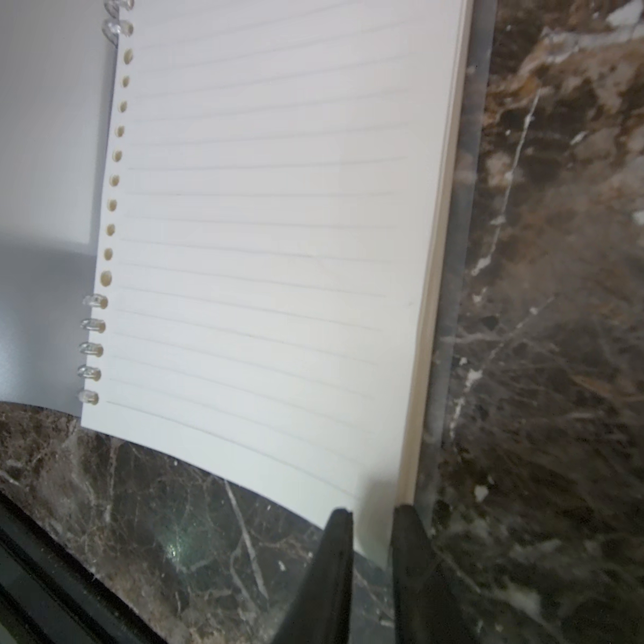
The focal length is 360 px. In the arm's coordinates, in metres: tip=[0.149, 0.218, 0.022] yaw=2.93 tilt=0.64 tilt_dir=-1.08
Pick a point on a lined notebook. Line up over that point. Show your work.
Lined notebook: pixel (257, 347)
Going straight down, the gripper lands at: (393, 504)
Offset right in the picture ≈ -0.050 m
Offset up in the picture ≈ 0.041 m
Picture right, in the arm's axes = (cos(yaw), sin(yaw)) = (cos(2.93), sin(2.93)) = (-0.978, 0.210)
Picture up, in the arm's axes = (-sin(yaw), cos(yaw)) = (-0.210, -0.978)
Move = offset right · picture right + offset up · picture up = -0.050 · (-0.978, 0.210) + 0.041 · (-0.210, -0.978) = (0.040, -0.051) m
New position = tip + move = (0.149, 0.218) + (0.040, -0.051) = (0.189, 0.167) m
Distance to move = √(0.040² + (-0.051)²) = 0.065 m
Lined up before moving (within 0.02 m)? 0.065 ≥ 0.02, so no
